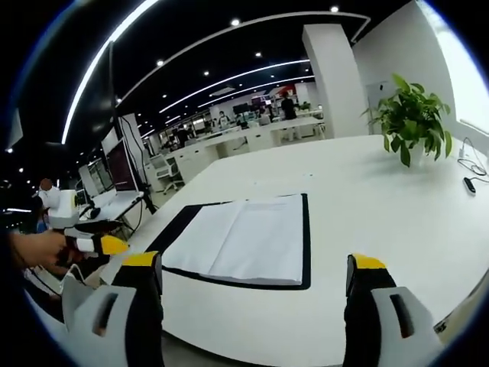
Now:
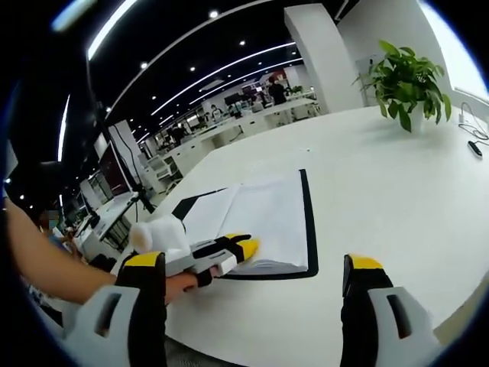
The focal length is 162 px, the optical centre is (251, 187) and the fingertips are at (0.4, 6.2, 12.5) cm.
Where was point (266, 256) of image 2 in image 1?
[264, 270]
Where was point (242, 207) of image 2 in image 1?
[246, 224]
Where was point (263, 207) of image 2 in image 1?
[265, 226]
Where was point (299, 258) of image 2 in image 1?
[295, 273]
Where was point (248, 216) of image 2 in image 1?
[251, 233]
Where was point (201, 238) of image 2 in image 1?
[203, 249]
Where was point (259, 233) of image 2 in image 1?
[259, 250]
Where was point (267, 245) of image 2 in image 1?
[266, 261]
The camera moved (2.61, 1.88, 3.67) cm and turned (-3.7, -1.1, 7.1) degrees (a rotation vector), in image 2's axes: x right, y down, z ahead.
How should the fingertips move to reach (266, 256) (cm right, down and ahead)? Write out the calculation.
In image 1: (264, 270)
Lens distortion: too large to triangulate
Depth ≈ 23.8 cm
Right of the camera ≈ 2.5 cm
Down from the camera ≈ 10.8 cm
Offset = (right, down, depth) - fingertips = (2.5, 10.8, 23.8) - (0.4, 6.2, 12.5) = (2.1, 4.6, 11.3) cm
Between the fingers? no
